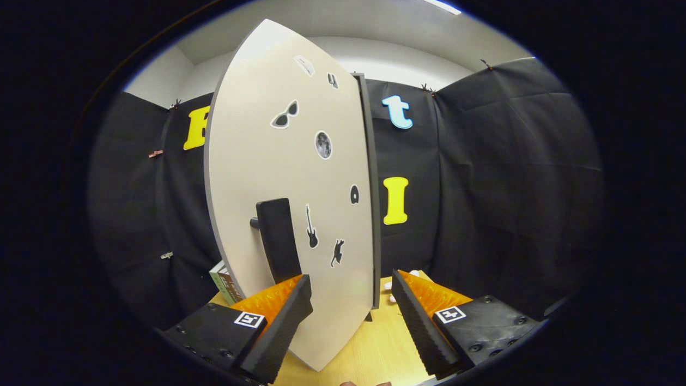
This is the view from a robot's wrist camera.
**Question:** please estimate depth for the spot at pixel 431,246
A rough figure will do.
**Answer:** About 114 cm

**Question:** Estimate the camera's range to the spot at pixel 421,171. A rough figure will do.
**Answer:** About 109 cm

**Question:** Depth estimate for the spot at pixel 439,151, please. A rough figure will do.
**Answer:** About 110 cm

**Question:** Which has the lower depth value, the spot at pixel 363,97 or the spot at pixel 379,118?
**Answer:** The spot at pixel 363,97

**Question:** Less than 38 cm between the lens and the spot at pixel 464,142?
**Answer:** No

**Question:** From where this photo was taken, how far away is the spot at pixel 382,252? A rough figure will do.
**Answer:** About 108 cm

